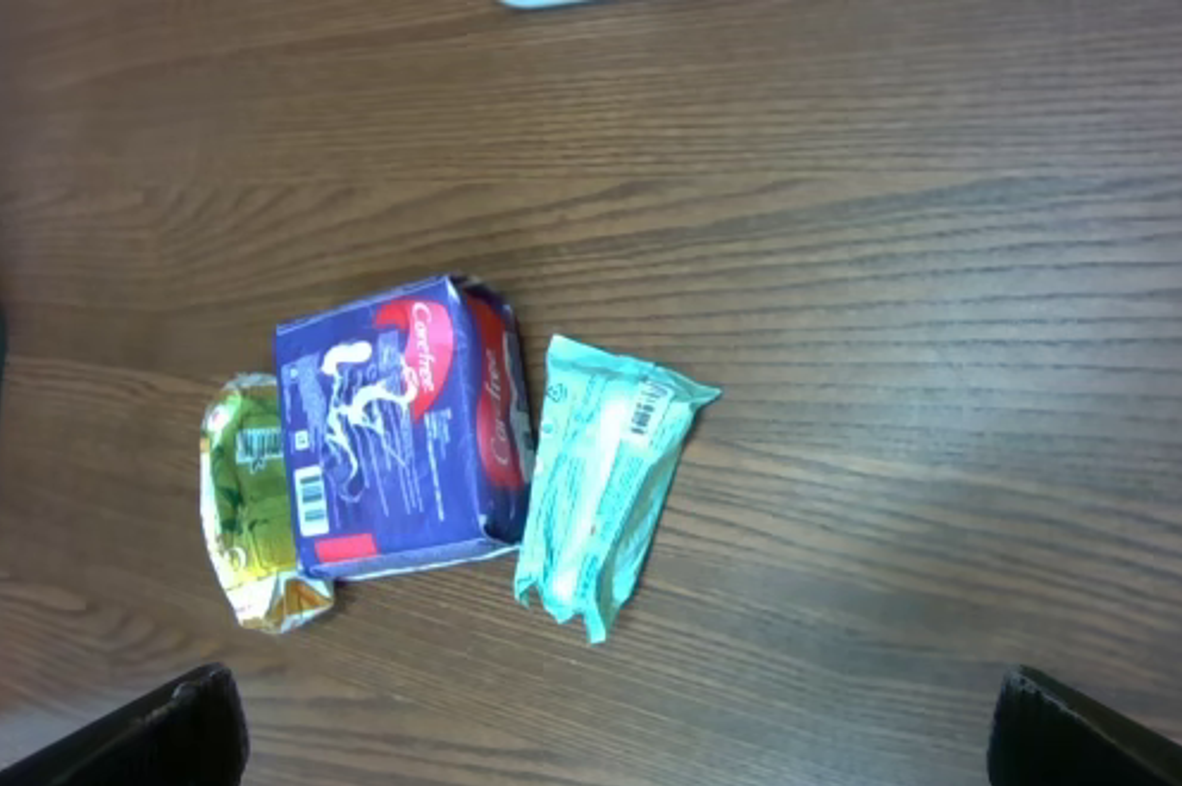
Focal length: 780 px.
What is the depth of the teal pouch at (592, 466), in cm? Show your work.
Actual size ≈ 11.6 cm
Edges: (539, 591), (639, 359)
Size in pixels = √((639 − 539)² + (591 − 359)²) = 253 px
Distance = focal length × actual size / size in pixels = 780 × 11.6 / 253 = 35.8 cm
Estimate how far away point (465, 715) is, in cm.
40.4
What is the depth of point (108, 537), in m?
0.52
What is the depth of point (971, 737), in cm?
30.8
